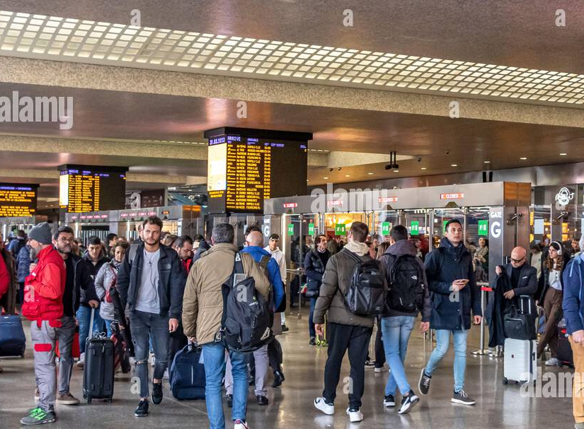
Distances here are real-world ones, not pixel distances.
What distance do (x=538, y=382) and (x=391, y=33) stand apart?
4853 millimetres

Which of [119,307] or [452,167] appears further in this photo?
[452,167]

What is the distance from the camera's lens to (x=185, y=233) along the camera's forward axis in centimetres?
2032

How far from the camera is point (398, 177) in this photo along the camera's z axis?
3556cm

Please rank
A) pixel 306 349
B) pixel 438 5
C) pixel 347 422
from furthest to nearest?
1. pixel 306 349
2. pixel 438 5
3. pixel 347 422

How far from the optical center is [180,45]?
14.2 metres

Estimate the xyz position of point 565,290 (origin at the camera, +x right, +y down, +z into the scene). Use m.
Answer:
(2.45, 0.68, 7.75)

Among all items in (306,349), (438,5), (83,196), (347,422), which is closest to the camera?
(347,422)

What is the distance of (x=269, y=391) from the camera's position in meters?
9.93

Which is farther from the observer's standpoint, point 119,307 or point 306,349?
point 306,349

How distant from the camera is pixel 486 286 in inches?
542

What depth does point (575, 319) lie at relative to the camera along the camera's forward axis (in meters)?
7.69

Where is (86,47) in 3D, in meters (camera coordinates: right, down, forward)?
(-3.18, -2.58, 13.97)

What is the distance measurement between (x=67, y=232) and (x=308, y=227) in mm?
10574

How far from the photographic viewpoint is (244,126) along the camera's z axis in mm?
20117

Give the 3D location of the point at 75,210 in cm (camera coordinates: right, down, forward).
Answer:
(-727, -13, 3023)

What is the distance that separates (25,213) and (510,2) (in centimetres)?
3329

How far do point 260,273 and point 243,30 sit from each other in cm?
498

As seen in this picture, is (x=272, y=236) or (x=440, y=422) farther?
(x=272, y=236)

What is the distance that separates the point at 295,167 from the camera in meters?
21.1

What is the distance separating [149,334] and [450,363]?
530 centimetres

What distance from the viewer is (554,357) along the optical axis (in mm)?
11943

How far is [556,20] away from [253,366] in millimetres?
5506
